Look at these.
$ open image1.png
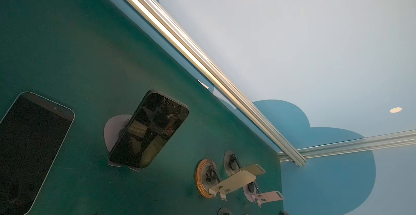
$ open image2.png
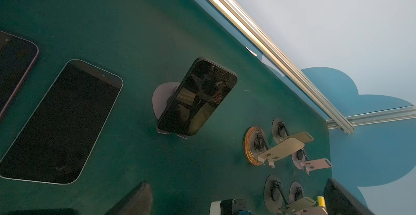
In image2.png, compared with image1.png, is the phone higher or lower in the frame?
Higher
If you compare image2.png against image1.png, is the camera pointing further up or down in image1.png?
Up
